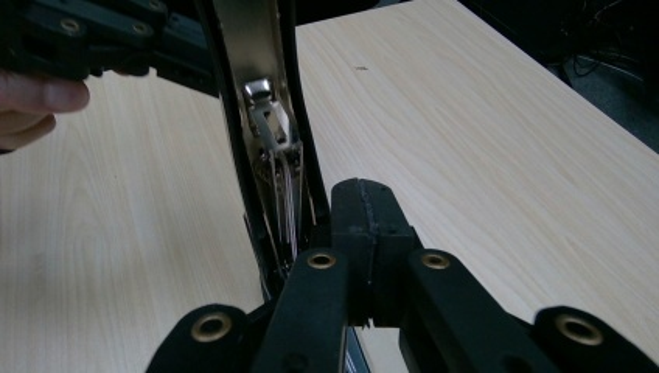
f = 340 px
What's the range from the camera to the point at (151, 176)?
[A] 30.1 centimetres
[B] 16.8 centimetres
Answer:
[A]
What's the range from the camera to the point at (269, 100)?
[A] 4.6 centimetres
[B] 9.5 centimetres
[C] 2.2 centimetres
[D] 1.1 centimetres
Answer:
[B]
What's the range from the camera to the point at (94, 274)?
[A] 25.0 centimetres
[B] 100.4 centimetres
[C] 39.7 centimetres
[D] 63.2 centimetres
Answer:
[A]
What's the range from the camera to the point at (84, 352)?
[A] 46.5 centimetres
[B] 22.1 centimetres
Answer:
[B]
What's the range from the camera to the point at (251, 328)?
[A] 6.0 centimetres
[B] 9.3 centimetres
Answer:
[A]
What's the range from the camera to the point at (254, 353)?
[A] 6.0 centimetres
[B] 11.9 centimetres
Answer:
[A]
